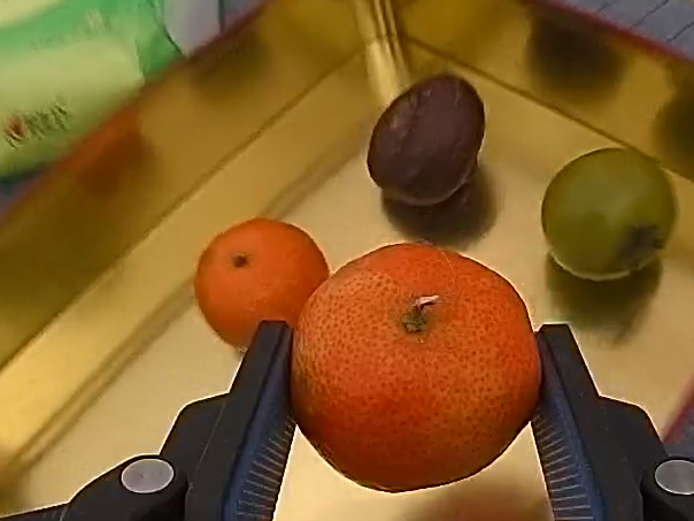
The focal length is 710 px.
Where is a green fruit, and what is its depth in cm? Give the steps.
Location: (604, 212)
Opposite edges: (544, 234), (675, 195)
Span in the image = sqrt((675 - 544)**2 + (234 - 195)**2) = 137 px
True span ~ 3.7 cm
Depth = focal length * true span / span in the image = 710 * 3.7 / 137 = 19.2 cm
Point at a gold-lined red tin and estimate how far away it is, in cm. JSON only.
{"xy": [38, 228], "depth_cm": 19.7}
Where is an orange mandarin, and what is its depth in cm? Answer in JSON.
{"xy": [415, 378], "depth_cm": 9.9}
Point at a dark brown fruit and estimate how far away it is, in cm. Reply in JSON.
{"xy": [424, 123], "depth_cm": 20.9}
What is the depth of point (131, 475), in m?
0.077
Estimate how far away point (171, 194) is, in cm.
23.5
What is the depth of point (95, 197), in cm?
21.0
